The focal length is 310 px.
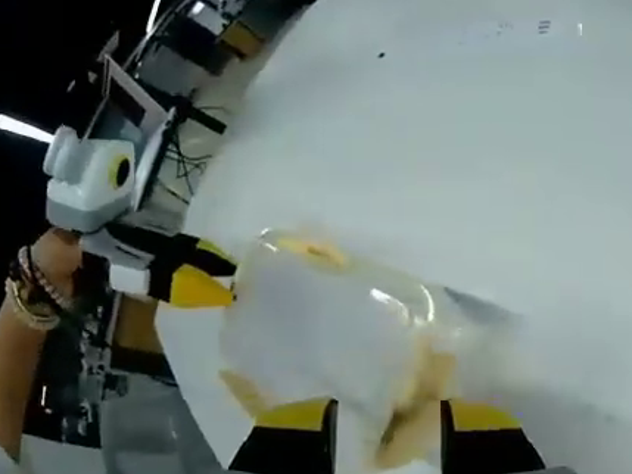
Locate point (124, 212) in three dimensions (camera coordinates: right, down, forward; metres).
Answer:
(-0.176, -0.025, 0.245)

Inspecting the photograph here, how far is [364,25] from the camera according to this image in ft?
1.47

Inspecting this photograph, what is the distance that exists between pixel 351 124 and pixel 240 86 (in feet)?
14.52

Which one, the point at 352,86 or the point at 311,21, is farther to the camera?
the point at 311,21

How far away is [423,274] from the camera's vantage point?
8.31 inches

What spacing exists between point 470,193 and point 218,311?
0.37 meters

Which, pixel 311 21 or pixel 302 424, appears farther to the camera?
pixel 311 21

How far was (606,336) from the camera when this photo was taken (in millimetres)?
106

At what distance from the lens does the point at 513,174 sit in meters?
0.18

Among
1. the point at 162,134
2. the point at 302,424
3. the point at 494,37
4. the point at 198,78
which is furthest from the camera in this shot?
the point at 198,78

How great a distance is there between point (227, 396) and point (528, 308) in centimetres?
35.7

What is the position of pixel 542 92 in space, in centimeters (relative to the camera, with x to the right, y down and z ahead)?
(17.2, -12.4, 18.1)

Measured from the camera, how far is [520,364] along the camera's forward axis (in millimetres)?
139

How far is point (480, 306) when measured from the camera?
6.73 inches

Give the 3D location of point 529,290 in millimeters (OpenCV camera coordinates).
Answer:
(125, 30, 151)

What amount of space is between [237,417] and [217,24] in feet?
20.21

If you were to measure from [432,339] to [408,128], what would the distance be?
19.4 centimetres

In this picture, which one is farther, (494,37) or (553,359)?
(494,37)

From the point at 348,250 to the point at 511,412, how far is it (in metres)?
0.19

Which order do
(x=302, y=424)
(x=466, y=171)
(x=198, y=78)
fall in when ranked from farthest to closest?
(x=198, y=78), (x=466, y=171), (x=302, y=424)

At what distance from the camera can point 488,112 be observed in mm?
215

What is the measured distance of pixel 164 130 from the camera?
0.65 m

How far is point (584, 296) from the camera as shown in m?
0.12
